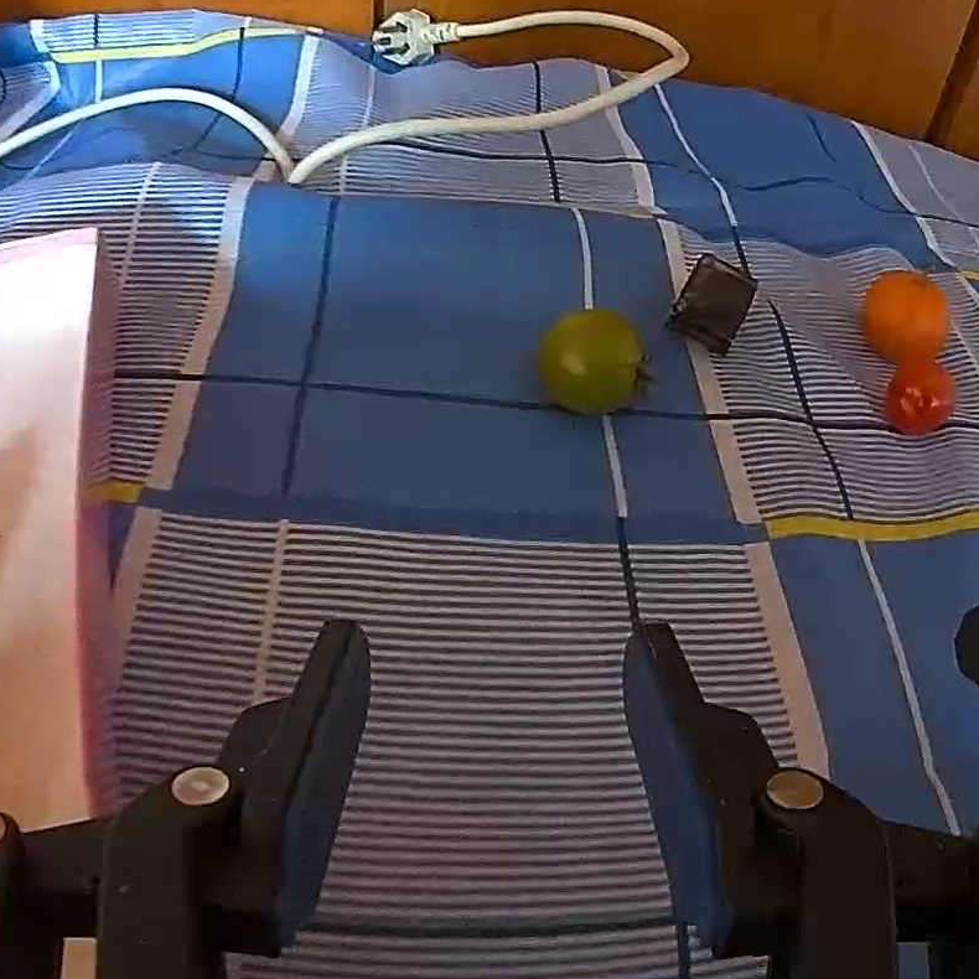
[request] is the green tomato at (591,358) narrow enough for a gripper opening of 0.7 in?
[reply] No.
[request] As the image shows it, is the green tomato at (591,358) left or right of the red tomato at (920,395)?
[reply] Left.
